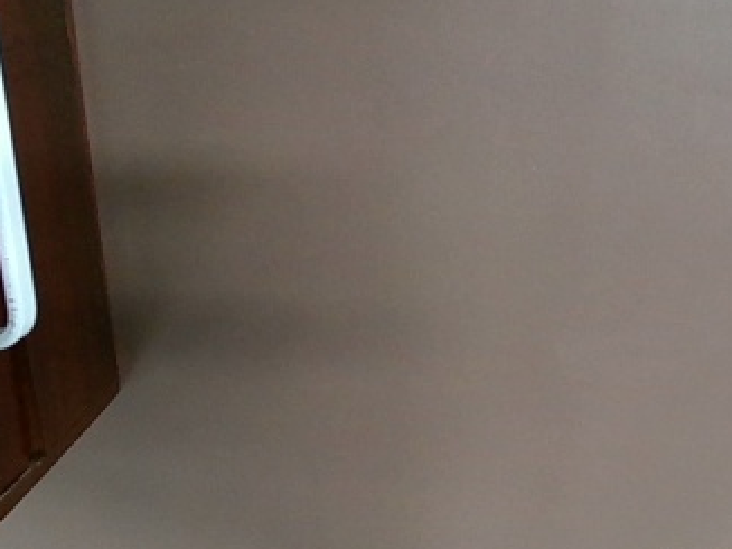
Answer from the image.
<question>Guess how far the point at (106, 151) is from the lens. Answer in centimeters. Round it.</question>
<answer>56</answer>
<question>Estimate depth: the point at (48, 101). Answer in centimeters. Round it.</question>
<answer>51</answer>
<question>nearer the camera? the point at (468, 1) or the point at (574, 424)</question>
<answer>point at (468, 1)</answer>
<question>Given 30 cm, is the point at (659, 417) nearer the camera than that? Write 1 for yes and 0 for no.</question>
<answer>0</answer>
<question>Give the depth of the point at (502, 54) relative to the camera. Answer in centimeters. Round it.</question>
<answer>51</answer>
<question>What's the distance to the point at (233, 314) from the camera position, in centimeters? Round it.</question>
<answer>59</answer>
